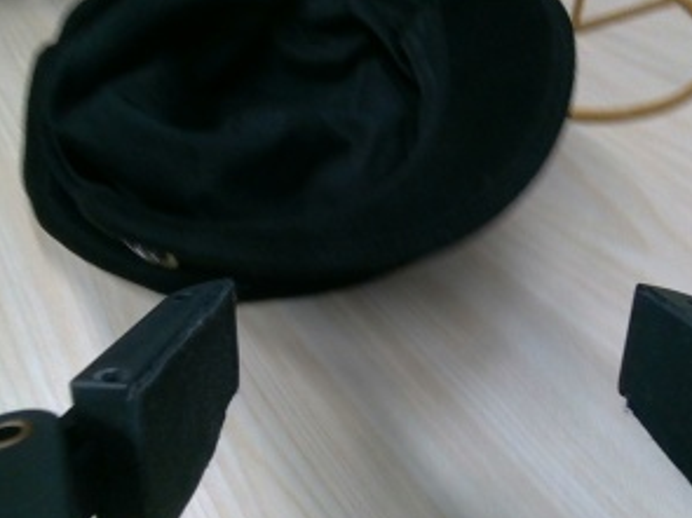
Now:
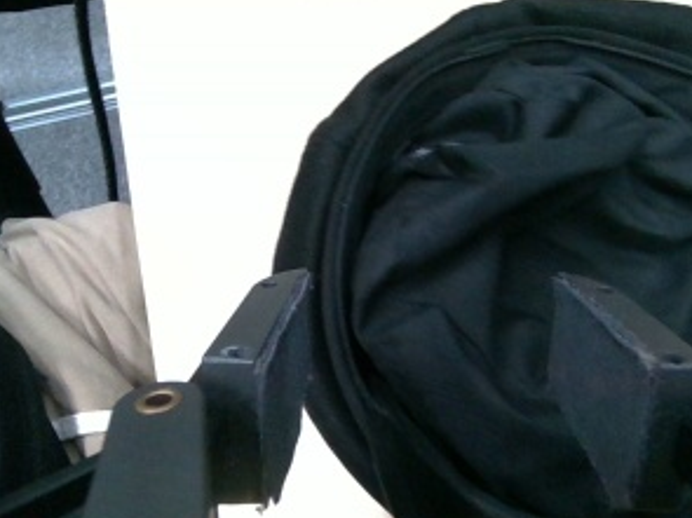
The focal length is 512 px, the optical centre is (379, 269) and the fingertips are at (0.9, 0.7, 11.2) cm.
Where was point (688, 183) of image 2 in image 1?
[329, 11]
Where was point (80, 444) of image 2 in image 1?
out of view
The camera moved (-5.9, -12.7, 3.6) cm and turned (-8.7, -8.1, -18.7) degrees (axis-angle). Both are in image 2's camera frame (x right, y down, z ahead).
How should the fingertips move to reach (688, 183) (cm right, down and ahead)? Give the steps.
Same point in image 1: (329, 11)
Lens distortion: small
With the camera's turn undone = (329, 11) rotated by (8.7, 8.1, 18.7) degrees = (507, -87)
Shift in y = -87 - 183 = -270 px
Pixels from centre = -87 - 269 = -356 px
Depth = (focal length * move down - pixels from centre * move ahead) / shift = (512 * (-12.7) - (-356) * 3.6) / (-270) = (-6502.4 - (-1281.6)) / (-270) = -5220.8 / (-270) = 19.3 cm
Right of the camera ~ 11.8 cm
Down from the camera ~ -3.2 cm
Offset = (right, down, depth) - fingertips = (11.8, -3.2, 19.3) - (0.9, 0.7, 11.2) = (10.9, -3.9, 8.1) cm
Between the fingers? no
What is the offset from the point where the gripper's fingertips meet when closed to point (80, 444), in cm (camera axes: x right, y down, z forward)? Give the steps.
Same point in image 1: out of view, so can't triangulate
Depth ~ 26.7 cm
Right of the camera = (x - centre x) * depth / focal length = (80 - 379) * 26.7 / 512 = -15.6 cm
Down from the camera = (y - centre y) * depth / focal length = (444 - 269) * 26.7 / 512 = 9.1 cm
Offset = (right, down, depth) - fingertips = (-15.6, 9.1, 26.7) - (0.9, 0.7, 11.2) = (-16.5, 8.4, 15.5) cm
Between the fingers? no
